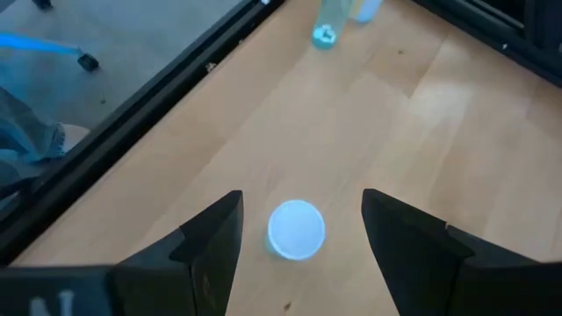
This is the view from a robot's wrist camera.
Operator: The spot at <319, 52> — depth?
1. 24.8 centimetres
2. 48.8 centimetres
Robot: 1.
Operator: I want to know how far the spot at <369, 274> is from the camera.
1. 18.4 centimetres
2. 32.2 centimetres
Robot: 1.
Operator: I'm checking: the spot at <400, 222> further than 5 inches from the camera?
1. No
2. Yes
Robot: 1.
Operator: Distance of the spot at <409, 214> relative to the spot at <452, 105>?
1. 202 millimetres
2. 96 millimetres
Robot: 1.
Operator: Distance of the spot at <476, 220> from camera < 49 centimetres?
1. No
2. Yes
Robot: 2.
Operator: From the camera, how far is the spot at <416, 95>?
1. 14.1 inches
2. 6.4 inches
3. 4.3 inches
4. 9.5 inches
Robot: 4.
